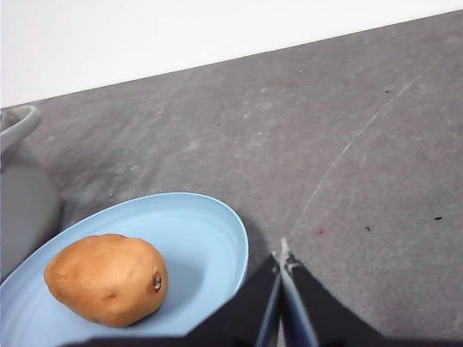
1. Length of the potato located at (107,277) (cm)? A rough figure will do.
It comes to about 9 cm.
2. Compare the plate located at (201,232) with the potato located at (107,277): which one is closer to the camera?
It's the potato.
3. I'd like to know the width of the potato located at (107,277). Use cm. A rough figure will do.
Close to 6 cm.
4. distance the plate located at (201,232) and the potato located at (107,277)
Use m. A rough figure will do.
Straight line: 0.10 m.
